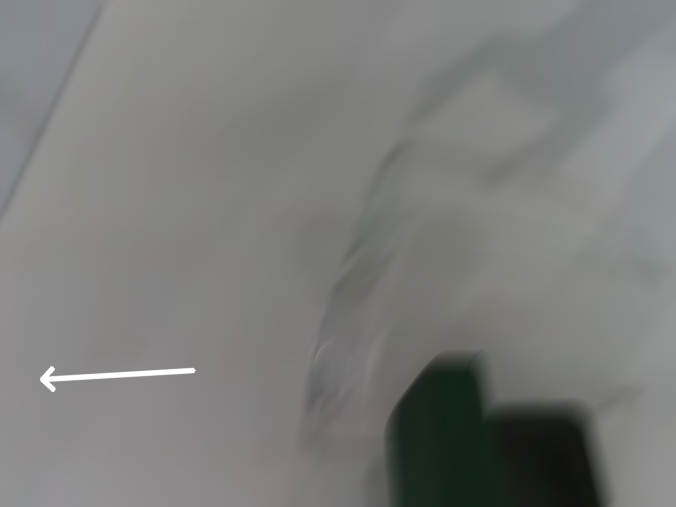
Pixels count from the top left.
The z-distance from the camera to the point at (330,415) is 33 centimetres.
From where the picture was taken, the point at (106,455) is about 35 centimetres away.
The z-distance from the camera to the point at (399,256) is 36 centimetres.
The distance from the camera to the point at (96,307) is 40 centimetres.
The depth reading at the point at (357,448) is 31 centimetres.
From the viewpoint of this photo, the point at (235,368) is 35 centimetres away.
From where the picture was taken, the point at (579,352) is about 31 centimetres away.
